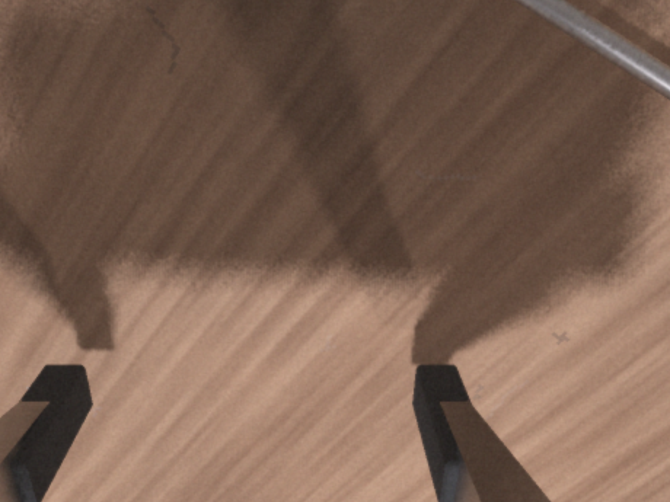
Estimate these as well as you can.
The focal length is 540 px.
Comparing pixel [388, 473] with pixel [303, 92], the nearer to the camera is pixel [303, 92].
In camera coordinates, pixel [312, 429] has a depth of 119 millimetres.
Between pixel [146, 316] and pixel [118, 501], the one more in the foreground is pixel [146, 316].
From where the picture was taken, pixel [446, 31] is about 84 millimetres away.
